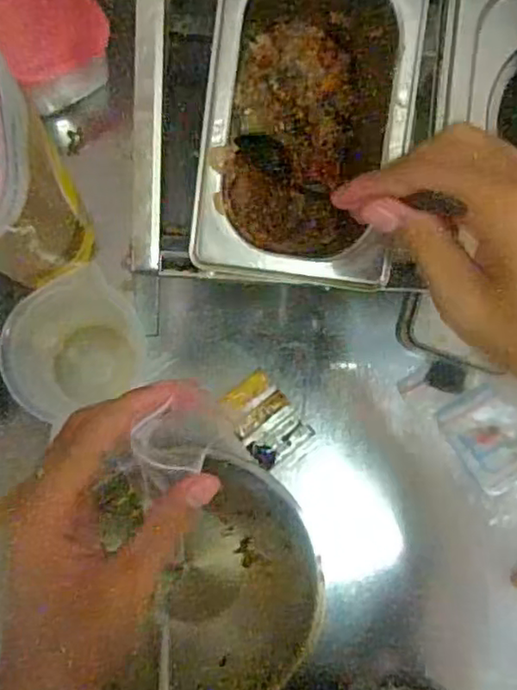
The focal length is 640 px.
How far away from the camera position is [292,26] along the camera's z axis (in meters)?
0.397

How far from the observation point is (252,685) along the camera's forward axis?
47.7cm

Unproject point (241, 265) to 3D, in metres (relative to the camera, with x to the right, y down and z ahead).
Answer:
(-0.009, -0.044, 0.348)

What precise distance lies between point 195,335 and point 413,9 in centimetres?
31.3

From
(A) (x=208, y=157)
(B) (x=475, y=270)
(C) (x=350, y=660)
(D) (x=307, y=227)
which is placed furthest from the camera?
(C) (x=350, y=660)

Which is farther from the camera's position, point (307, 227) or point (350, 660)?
point (350, 660)

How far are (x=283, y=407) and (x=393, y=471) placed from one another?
111 millimetres

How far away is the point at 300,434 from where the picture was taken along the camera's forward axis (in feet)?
1.847

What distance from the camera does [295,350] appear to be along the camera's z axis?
57.3 centimetres

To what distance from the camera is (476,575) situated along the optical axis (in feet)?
1.861

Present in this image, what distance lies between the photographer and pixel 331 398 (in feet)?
1.873

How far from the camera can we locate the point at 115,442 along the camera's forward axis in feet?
0.913

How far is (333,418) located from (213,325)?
13.5cm

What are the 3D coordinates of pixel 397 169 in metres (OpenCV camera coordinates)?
(0.059, -0.075, 0.275)

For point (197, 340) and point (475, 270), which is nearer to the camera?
point (475, 270)

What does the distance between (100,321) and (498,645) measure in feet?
1.445

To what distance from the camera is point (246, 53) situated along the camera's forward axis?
408 mm

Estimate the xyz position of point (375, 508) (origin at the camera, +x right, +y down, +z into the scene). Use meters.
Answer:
(0.100, 0.141, 0.557)

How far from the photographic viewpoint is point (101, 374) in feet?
1.799

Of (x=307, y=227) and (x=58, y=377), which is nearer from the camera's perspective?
(x=307, y=227)

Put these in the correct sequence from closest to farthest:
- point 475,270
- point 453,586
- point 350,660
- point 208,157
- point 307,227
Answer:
point 475,270 → point 208,157 → point 307,227 → point 350,660 → point 453,586

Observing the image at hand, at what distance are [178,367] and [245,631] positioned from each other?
0.220 m
